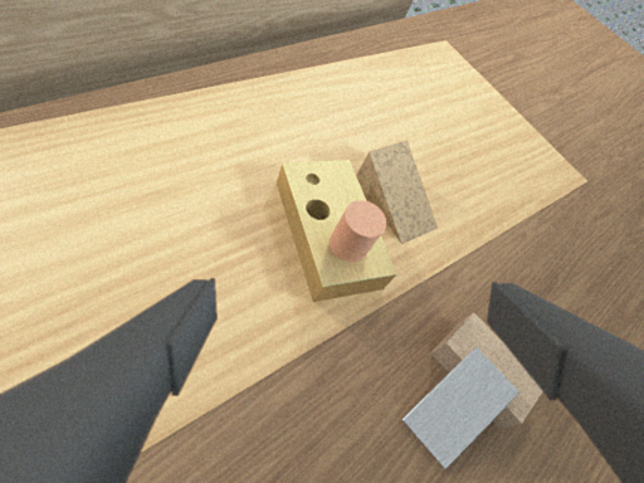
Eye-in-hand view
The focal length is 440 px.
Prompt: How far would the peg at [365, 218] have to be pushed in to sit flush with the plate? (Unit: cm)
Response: 3.7

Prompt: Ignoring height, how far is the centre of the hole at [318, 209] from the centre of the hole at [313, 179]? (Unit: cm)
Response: 3.2

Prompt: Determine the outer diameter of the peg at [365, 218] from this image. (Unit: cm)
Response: 3.2

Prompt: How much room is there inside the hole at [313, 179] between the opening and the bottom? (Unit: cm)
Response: 0.6

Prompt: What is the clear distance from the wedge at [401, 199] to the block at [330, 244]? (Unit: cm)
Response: 1.6

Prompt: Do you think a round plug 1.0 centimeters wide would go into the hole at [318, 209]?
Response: Yes.

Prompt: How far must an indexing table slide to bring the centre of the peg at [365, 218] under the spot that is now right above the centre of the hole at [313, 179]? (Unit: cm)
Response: 6.8

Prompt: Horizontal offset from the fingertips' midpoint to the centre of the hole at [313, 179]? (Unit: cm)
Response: 19.9

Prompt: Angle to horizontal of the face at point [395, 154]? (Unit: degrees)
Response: 26

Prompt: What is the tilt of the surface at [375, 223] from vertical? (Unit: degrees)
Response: 90

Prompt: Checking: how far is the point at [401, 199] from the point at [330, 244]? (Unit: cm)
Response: 10.3

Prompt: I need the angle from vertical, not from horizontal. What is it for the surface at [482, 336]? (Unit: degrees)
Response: 90

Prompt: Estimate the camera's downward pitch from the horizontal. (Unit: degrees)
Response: 54

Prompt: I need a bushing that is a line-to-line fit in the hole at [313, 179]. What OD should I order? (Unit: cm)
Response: 1.3

